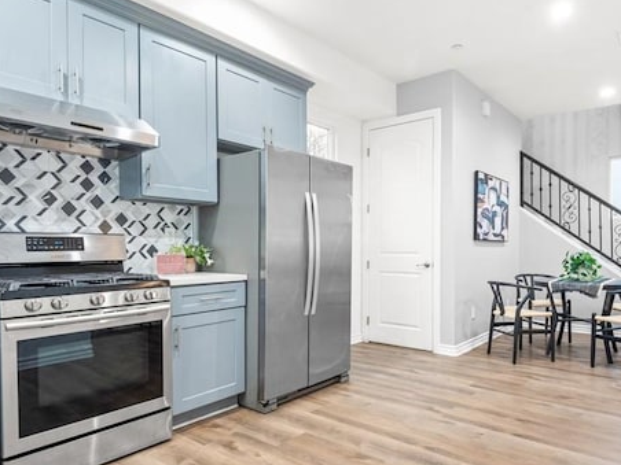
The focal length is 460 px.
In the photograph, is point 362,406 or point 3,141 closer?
point 3,141

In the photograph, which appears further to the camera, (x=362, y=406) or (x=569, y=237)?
(x=569, y=237)

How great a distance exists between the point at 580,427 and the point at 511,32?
120 inches

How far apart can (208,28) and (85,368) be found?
7.26ft

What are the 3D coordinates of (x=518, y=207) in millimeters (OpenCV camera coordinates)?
(2867, -340, 6074)

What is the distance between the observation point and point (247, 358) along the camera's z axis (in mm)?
3205

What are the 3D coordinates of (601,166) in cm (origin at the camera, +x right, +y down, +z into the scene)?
(430, -98, 640)

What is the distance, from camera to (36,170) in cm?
284

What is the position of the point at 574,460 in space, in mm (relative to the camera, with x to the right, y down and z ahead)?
(1367, 1180, 2251)

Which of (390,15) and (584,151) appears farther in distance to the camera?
(584,151)

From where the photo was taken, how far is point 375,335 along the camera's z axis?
5.12 meters

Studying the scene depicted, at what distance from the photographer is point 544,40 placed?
12.5 feet

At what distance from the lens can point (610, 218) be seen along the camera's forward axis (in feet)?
20.5

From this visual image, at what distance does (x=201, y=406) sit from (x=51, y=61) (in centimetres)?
214

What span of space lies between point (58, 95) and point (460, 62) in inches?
135

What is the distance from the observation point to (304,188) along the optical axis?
11.0ft

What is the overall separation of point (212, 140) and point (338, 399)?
2.05m

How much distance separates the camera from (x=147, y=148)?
2943mm

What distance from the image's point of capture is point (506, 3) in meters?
3.26

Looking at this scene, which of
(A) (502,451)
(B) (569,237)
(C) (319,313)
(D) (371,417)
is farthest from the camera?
(B) (569,237)

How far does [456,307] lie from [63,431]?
3487mm

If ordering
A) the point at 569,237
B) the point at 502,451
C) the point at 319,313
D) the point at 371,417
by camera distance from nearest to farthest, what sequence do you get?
the point at 502,451
the point at 371,417
the point at 319,313
the point at 569,237

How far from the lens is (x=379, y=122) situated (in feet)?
16.7
